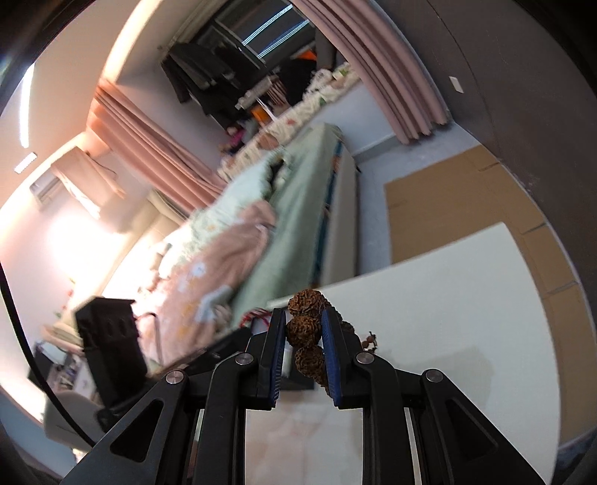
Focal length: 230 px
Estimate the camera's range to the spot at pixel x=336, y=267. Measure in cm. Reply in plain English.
Looks like 75.8 centimeters.
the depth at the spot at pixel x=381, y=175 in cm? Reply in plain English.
I'd say 135.4 centimeters.
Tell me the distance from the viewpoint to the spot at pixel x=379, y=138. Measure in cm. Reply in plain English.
That's 146.3 centimeters.
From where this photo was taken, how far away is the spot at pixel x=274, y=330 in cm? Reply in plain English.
10.0 centimeters.
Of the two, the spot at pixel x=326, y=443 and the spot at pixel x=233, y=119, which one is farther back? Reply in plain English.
I think the spot at pixel x=233, y=119.
